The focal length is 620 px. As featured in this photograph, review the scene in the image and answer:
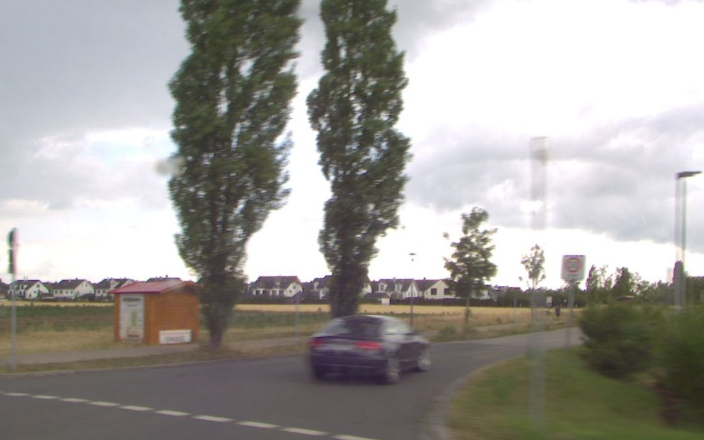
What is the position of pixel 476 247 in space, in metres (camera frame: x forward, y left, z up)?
(35.78, -7.05, -1.52)

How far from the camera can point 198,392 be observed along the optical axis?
10810 millimetres

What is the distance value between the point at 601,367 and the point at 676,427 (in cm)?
627

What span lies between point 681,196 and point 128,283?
69.9ft

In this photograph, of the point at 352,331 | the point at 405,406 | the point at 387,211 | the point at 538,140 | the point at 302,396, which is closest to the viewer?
the point at 538,140

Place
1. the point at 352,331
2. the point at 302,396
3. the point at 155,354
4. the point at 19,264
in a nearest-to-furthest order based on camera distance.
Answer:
the point at 302,396 < the point at 352,331 < the point at 19,264 < the point at 155,354

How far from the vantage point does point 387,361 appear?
12484mm

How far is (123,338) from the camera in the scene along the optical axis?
23520mm

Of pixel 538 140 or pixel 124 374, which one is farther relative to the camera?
pixel 124 374

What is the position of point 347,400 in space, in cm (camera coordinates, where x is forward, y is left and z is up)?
(1060, 8, -303)

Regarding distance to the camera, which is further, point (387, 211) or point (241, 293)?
point (387, 211)

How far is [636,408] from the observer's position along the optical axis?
11213mm

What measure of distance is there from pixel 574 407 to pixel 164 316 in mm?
17383

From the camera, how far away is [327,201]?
24.5m

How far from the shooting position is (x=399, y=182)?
24.3m

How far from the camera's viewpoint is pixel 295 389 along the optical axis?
1164 centimetres

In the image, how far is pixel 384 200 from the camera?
79.4 feet

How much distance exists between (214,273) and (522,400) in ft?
33.8

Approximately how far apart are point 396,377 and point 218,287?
6.33 m

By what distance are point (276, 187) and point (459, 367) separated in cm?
740

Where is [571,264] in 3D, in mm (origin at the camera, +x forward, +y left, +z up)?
(22143, -7669, -1501)

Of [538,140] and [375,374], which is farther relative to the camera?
[375,374]

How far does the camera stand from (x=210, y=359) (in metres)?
17.0
